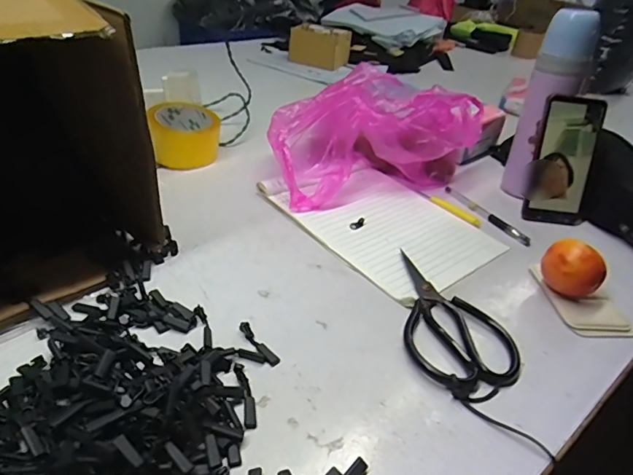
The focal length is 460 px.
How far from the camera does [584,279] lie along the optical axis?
1.480 ft

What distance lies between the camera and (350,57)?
1248 mm

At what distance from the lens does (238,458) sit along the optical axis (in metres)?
0.317

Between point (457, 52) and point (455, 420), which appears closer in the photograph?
point (455, 420)

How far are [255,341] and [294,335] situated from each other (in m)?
0.037

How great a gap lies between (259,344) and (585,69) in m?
0.527

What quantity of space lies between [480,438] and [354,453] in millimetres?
99

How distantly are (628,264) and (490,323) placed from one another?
0.809 ft

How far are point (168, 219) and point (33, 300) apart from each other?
18.0 centimetres

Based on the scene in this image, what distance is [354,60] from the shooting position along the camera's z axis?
1.242m

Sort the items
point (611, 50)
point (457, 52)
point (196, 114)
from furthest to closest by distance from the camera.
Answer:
point (457, 52) > point (611, 50) > point (196, 114)

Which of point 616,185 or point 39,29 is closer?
point 39,29

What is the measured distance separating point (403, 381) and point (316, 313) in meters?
0.106

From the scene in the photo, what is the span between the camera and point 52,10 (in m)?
0.350

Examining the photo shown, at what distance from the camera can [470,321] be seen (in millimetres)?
446

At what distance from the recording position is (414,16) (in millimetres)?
1368

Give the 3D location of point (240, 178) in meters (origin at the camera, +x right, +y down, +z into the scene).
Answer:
(-0.110, -0.085, 0.663)

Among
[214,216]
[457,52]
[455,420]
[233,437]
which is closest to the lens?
[233,437]

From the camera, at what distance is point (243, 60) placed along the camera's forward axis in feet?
3.952

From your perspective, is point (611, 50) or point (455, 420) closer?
point (455, 420)

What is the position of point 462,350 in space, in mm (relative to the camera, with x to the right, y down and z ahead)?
(131, 101, 409)

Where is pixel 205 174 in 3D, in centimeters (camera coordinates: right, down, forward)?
(-16.0, -9.1, 65.8)

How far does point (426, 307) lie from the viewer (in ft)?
1.476
